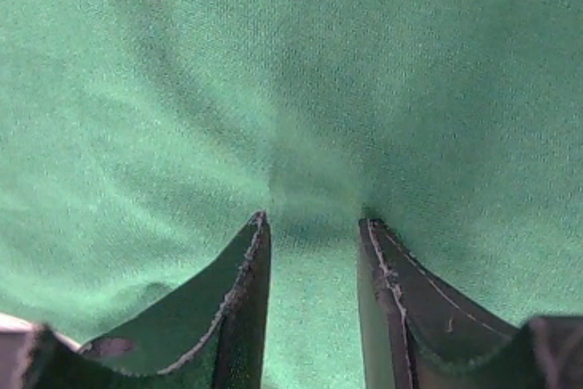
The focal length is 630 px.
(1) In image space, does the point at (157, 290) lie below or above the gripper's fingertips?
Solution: Below.
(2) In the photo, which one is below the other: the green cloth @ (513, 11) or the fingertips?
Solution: The fingertips.
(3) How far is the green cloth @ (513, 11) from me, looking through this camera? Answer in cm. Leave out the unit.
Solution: 11.4
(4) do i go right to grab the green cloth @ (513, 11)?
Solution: Yes.
